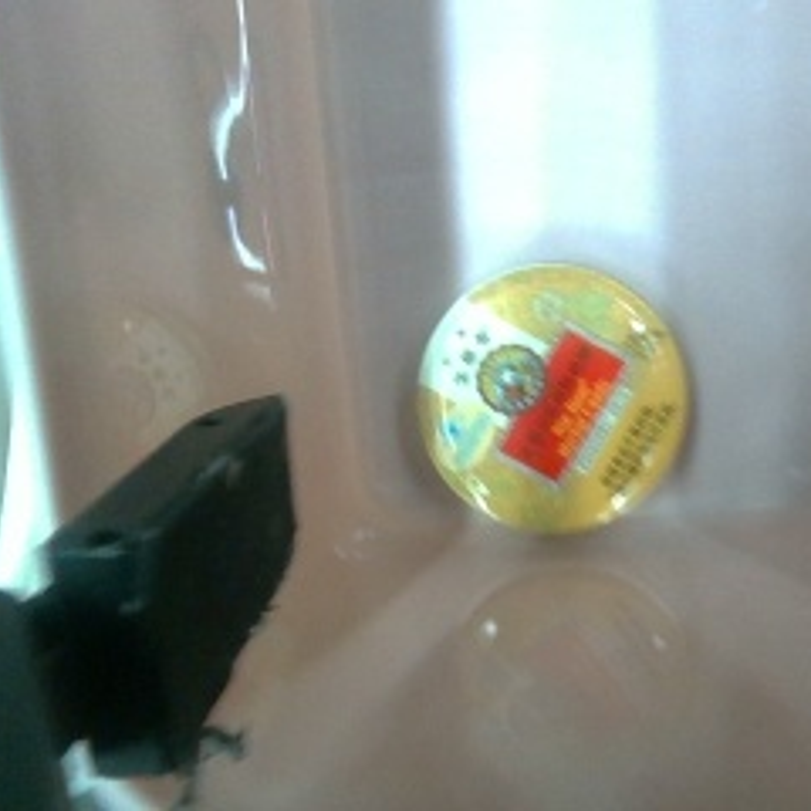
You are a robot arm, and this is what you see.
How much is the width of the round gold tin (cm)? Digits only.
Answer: 7.0
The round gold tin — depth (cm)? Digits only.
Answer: 18.9
